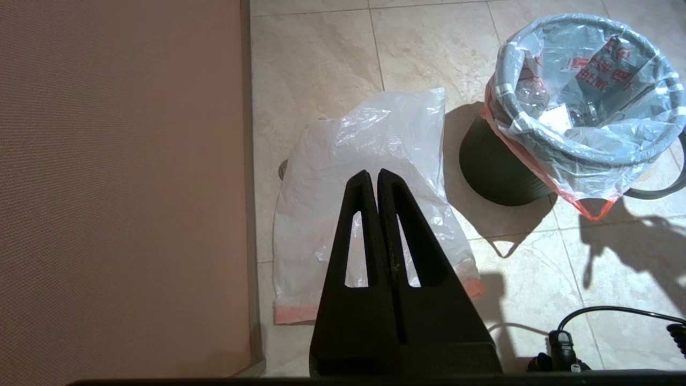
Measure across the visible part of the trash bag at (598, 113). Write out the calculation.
Real span ≈ 25.2 cm
Edge pixels: (514, 34), (652, 163)
Apparent span = sqrt((652 - 514)^2 + (163 - 34)^2) = 189 px
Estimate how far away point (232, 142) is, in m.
0.58
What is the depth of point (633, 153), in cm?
44.4
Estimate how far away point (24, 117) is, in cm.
19.6
